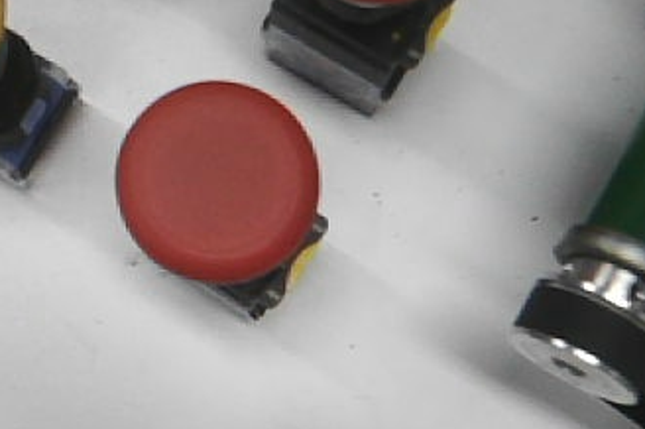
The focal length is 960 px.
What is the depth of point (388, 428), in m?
0.249
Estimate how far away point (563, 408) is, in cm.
25.2
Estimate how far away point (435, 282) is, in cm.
25.3
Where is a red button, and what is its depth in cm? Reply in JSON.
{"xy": [215, 162], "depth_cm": 17.8}
